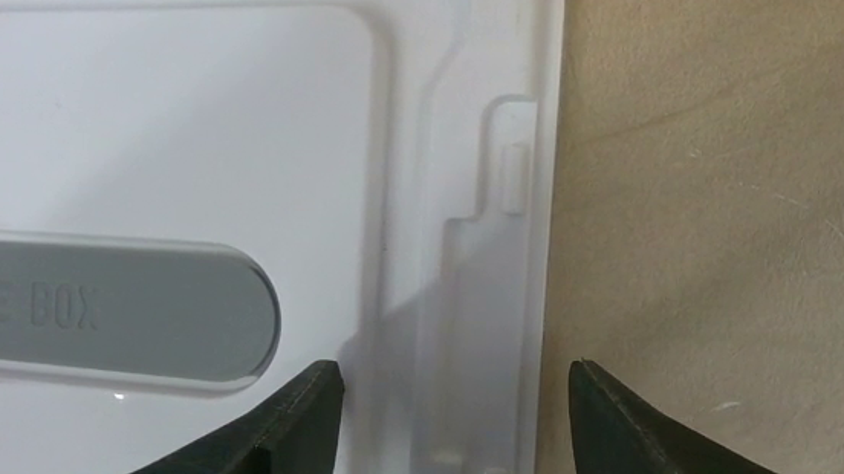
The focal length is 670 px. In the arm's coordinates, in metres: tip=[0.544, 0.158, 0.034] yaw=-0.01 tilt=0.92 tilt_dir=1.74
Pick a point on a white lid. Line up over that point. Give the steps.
White lid: at (266, 94)
Going straight down, the gripper lands at: (461, 372)
Error right in the picture ≈ -0.045 m
Error up in the picture ≈ 0.067 m
Picture right, in the arm's axes = (cos(yaw), sin(yaw)) = (cos(-0.01), sin(-0.01)) = (1.000, -0.010)
Picture up, in the arm's axes = (-sin(yaw), cos(yaw)) = (0.010, 1.000)
Move = error right × picture right + error up × picture up = -0.045 × (1.000, -0.010) + 0.067 × (0.010, 1.000) = (-0.044, 0.067) m
New position = tip + move = (0.544, 0.158) + (-0.044, 0.067) = (0.500, 0.225) m
Distance to move = √((-0.044)² + 0.067²) = 0.080 m
Lined up before moving (within 0.02 m)? 0.080 ≥ 0.02, so no
